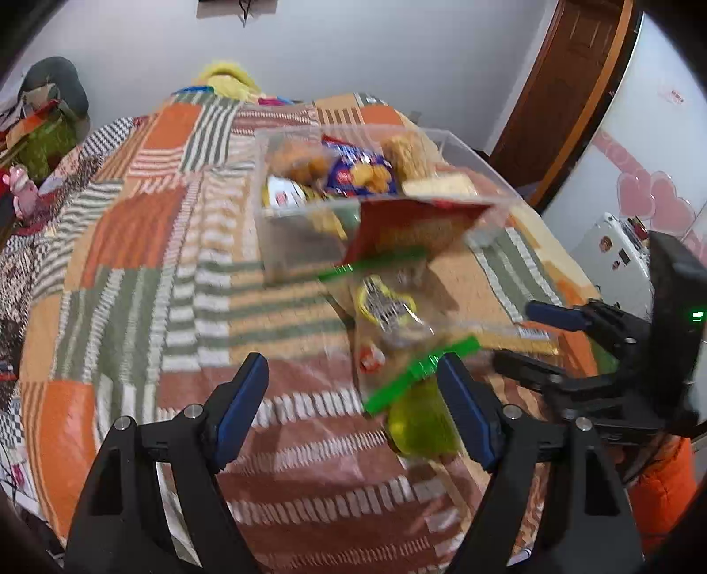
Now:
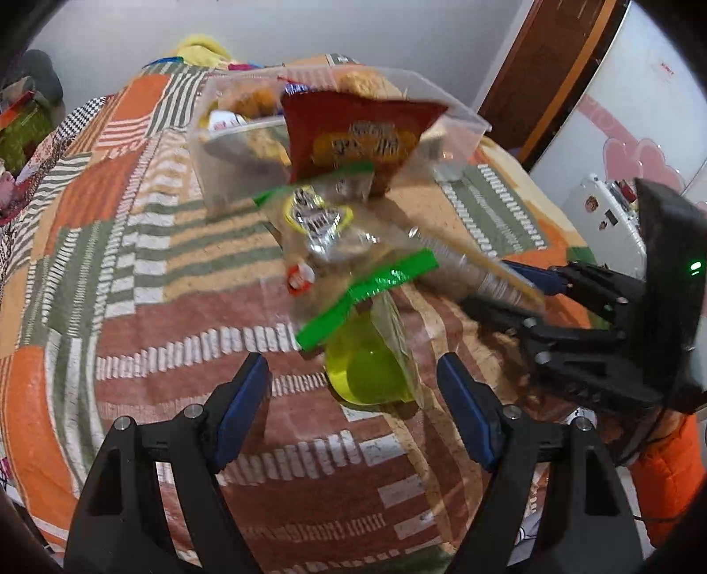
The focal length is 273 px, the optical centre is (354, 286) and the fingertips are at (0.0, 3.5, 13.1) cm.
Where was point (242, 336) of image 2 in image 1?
[313, 402]
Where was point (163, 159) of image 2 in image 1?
[211, 211]
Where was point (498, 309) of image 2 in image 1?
[525, 364]
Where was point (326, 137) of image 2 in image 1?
[392, 232]
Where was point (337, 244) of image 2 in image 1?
[403, 331]
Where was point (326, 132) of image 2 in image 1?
[392, 228]
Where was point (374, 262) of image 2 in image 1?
[432, 346]
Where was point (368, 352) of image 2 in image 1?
[421, 414]
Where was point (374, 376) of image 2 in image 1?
[425, 433]
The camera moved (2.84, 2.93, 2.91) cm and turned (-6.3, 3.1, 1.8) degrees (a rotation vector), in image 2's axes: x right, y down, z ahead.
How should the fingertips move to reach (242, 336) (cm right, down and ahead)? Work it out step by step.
In image 1: (313, 402)
Lens distortion: too large to triangulate
Depth by eye ≈ 14.1 cm
Right of the camera ≈ -6.2 cm
Down from the camera ≈ 2.8 cm
Offset = (right, down, depth) − fingertips = (-6.2, 2.8, 14.1) − (0.0, 3.5, 13.1) = (-6.2, -0.7, 1.0) cm
Is that point where the fingertips would close? no
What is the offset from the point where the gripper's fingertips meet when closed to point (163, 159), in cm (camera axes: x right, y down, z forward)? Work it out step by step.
In image 1: (211, 211)
Lens distortion: too large to triangulate
Depth by eye ≈ 20.7 cm
Right of the camera ≈ -19.7 cm
Down from the camera ≈ -13.1 cm
Offset = (right, down, depth) − fingertips = (-19.7, -13.1, 20.7) − (0.0, 3.5, 13.1) = (-19.7, -16.6, 7.6) cm
Is that point where the fingertips would close? no
